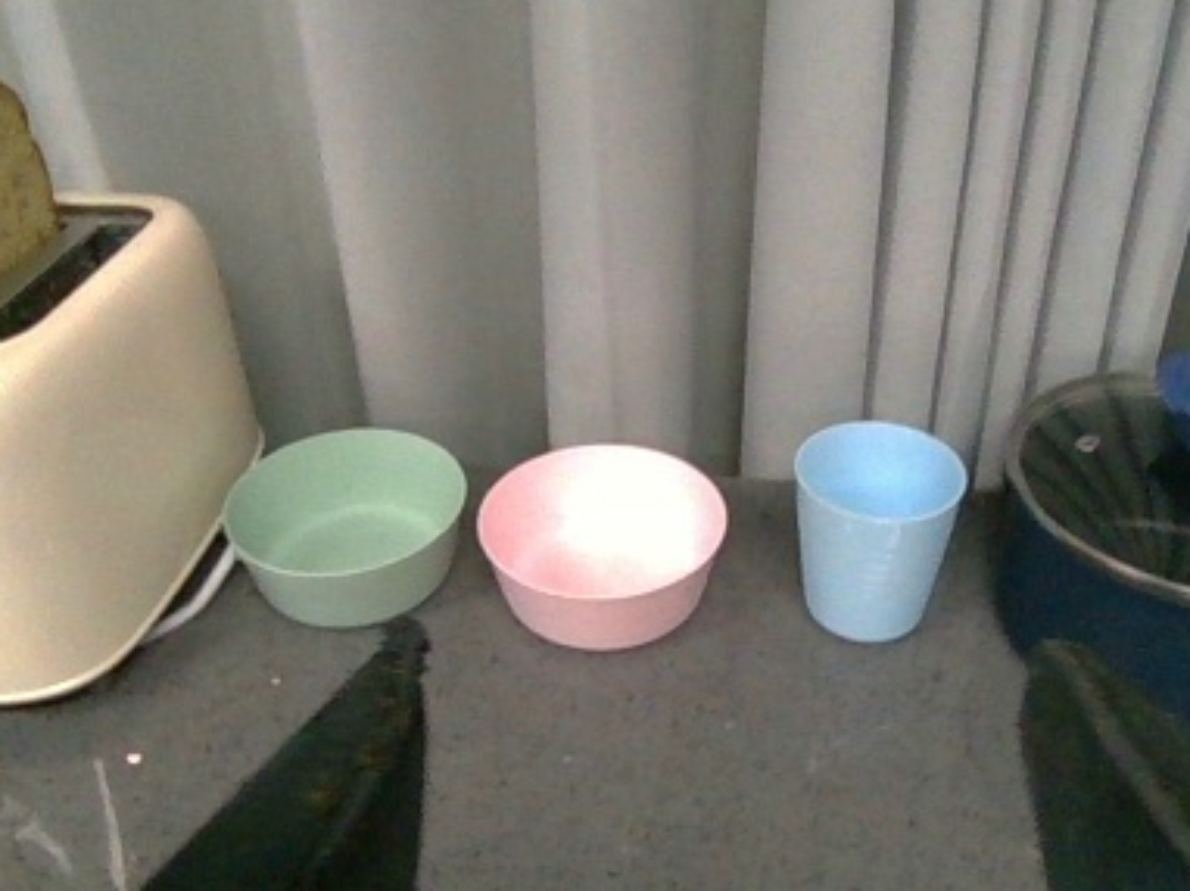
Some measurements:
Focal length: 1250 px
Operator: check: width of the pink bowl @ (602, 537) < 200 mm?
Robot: yep
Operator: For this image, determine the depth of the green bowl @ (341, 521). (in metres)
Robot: 0.640 m
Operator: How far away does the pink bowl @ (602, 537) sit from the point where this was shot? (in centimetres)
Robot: 62.0 cm
